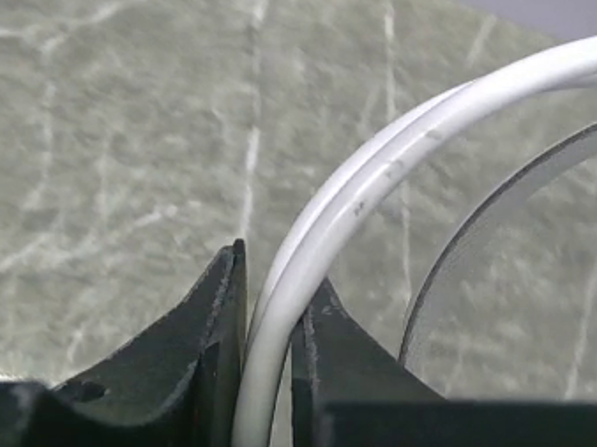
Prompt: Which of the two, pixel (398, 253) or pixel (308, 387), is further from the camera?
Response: Pixel (398, 253).

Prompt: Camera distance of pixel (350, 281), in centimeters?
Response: 43.9 cm.

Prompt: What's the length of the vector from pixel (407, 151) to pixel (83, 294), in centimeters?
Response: 31.1 cm.

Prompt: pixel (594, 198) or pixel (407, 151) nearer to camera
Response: Pixel (407, 151).

